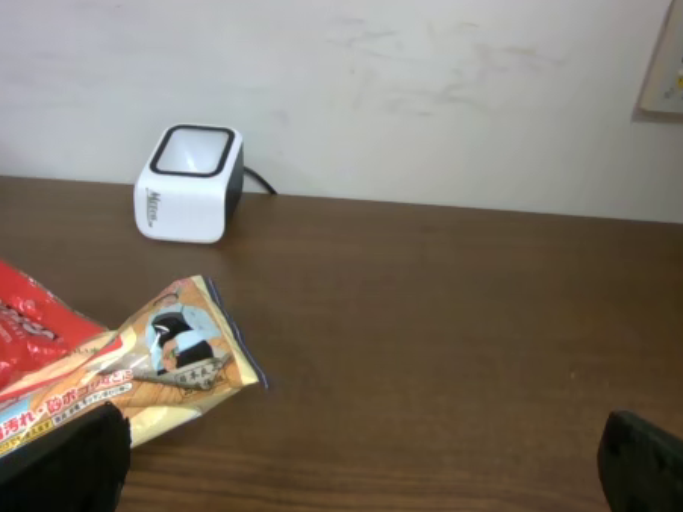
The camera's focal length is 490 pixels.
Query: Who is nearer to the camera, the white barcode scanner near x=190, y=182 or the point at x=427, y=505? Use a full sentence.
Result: Of the white barcode scanner near x=190, y=182 and the point at x=427, y=505, the shallower in depth is the point at x=427, y=505.
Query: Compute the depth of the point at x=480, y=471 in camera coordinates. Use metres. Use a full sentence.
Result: The distance between the lens and the point at x=480, y=471 is 0.285m.
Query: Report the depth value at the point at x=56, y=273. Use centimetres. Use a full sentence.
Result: The camera sees the point at x=56, y=273 at a depth of 44.9cm.
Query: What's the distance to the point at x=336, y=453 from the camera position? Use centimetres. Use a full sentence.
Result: Seen from the camera, the point at x=336, y=453 lies at a depth of 29.3cm.
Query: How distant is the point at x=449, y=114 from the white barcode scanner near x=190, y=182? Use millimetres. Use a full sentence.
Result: A straight line from the white barcode scanner near x=190, y=182 to the point at x=449, y=114 would be 308mm long.
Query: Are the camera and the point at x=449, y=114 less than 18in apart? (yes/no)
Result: No.
